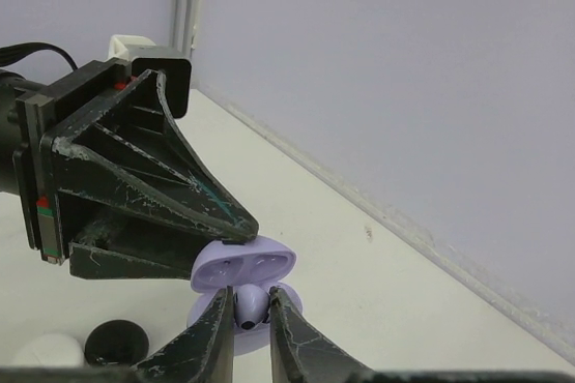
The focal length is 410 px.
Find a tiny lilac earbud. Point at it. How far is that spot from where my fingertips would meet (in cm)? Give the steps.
Where the fingertips would meet: at (252, 295), depth ≈ 14.9 cm
Tiny lilac earbud: at (252, 299), depth ≈ 14.8 cm
Ahead = object depth - fingertip depth = 14.8 - 14.9 = -0.1 cm
Right of the fingertips ≈ 0.0 cm
Down from the fingertips ≈ 0.1 cm
Total distance = √(ahead² + right² + down²) = √((-0.1)² + 0.0² + 0.1²) = 0.1 cm
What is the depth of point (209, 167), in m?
0.57
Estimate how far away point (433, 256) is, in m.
0.52
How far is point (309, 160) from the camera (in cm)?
61.8
